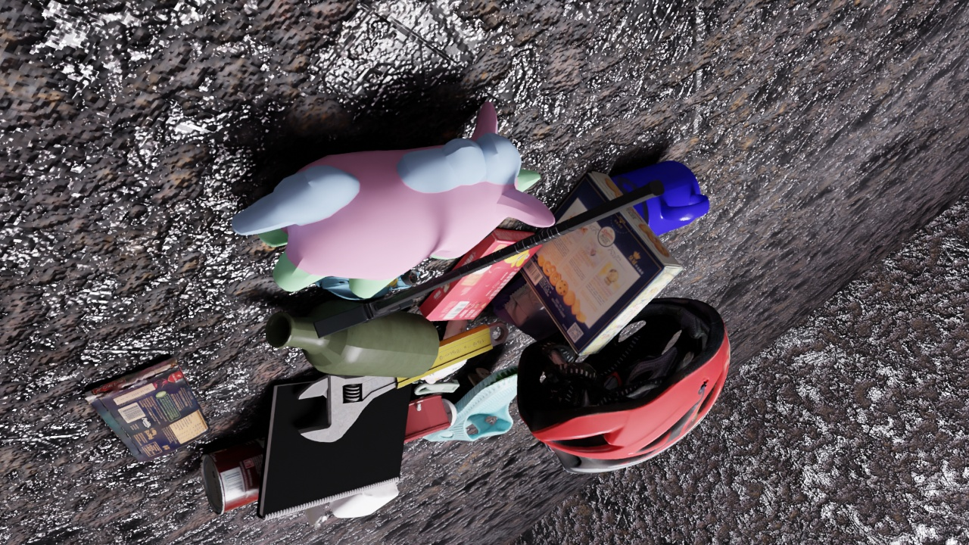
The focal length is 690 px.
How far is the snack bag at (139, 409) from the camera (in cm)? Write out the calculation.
Edges: (109, 427), (190, 387)
Physical size ≈ 8.4 cm
Size in pixels = sqrt((190 - 109)^2 + (427 - 387)^2) = 90 px
Distance from the camera = focal length * physical size / size in pixels = 690 * 8.4 / 90 = 64.4 cm
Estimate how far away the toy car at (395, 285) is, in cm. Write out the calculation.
Edges: (316, 285), (419, 279)
Physical size ≈ 9.3 cm
Size in pixels = sqrt((419 - 316)^2 + (285 - 279)^2) = 103 px
Distance from the camera = focal length * physical size / size in pixels = 690 * 9.3 / 103 = 62.3 cm
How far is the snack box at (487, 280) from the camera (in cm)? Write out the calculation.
Edges: (520, 230), (438, 321)
Physical size ≈ 13.8 cm
Size in pixels = sqrt((520 - 438)^2 + (321 - 230)^2) = 122 px
Distance from the camera = focal length * physical size / size in pixels = 690 * 13.8 / 122 = 78.0 cm
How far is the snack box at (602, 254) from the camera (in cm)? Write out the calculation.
Edges: (556, 211), (638, 314)
Physical size ≈ 14.5 cm
Size in pixels = sqrt((638 - 556)^2 + (314 - 211)^2) = 132 px
Distance from the camera = focal length * physical size / size in pixels = 690 * 14.5 / 132 = 75.8 cm
